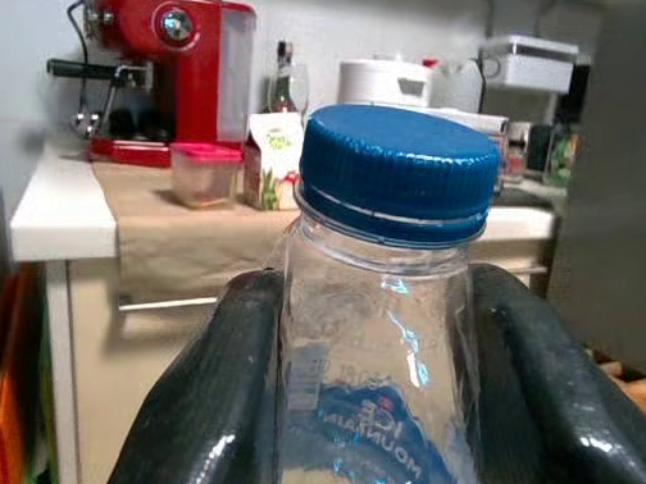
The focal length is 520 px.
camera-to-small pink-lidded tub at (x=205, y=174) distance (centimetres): 58.0
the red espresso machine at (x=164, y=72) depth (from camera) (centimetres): 84.0
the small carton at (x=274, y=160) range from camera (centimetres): 61.7
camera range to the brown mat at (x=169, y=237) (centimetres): 53.3
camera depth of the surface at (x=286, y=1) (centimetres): 101.8
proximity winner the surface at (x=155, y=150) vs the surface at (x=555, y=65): surface at (x=155, y=150)
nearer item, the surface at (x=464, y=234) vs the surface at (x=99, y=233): surface at (x=464, y=234)
